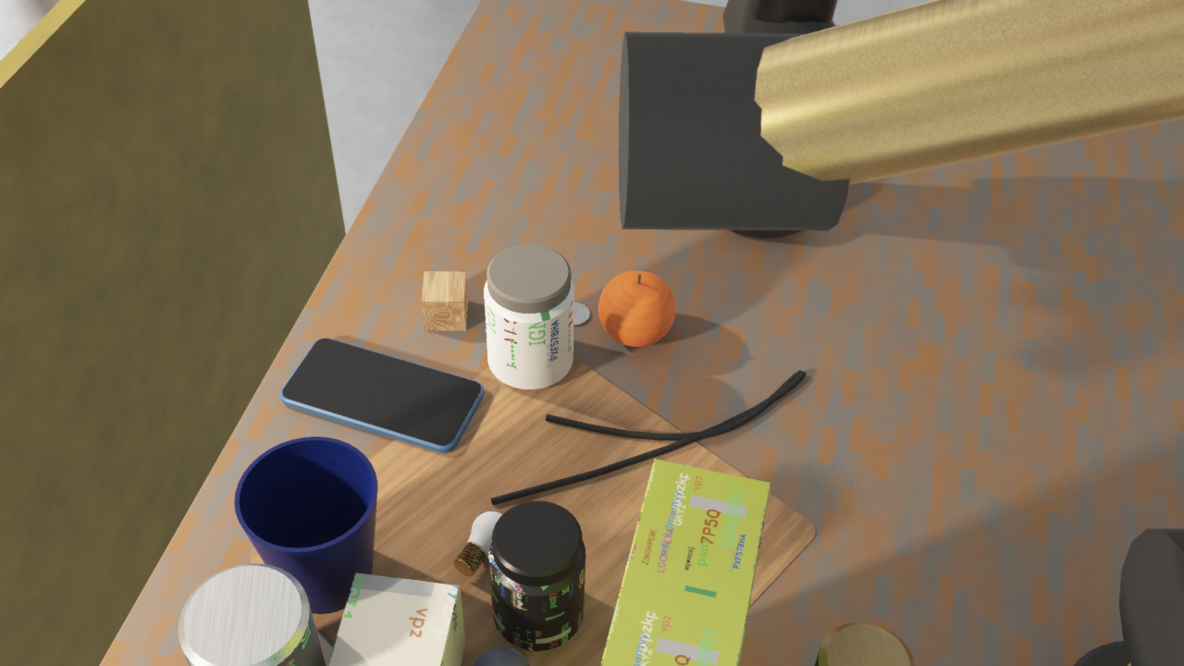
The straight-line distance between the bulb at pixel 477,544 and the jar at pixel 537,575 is 0.11 metres.
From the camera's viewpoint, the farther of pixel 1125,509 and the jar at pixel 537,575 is pixel 1125,509.
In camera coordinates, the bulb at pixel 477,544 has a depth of 0.86 metres.
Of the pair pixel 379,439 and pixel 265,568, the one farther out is pixel 379,439.
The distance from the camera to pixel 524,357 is 0.95 metres.
